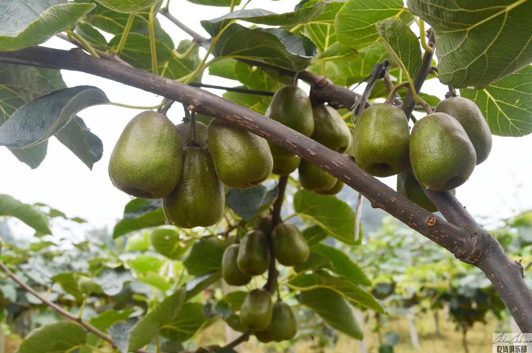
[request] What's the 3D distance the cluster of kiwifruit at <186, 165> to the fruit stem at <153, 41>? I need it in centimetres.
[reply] Approx. 10.4 centimetres
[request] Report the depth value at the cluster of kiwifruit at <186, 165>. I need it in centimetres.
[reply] Approx. 51.7 centimetres
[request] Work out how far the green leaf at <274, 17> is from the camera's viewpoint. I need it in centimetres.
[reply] Approx. 47.6 centimetres
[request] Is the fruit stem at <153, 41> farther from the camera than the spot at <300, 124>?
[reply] No
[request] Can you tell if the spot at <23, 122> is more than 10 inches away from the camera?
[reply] Yes
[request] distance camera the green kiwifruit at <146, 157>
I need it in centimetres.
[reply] Approx. 48.2 centimetres
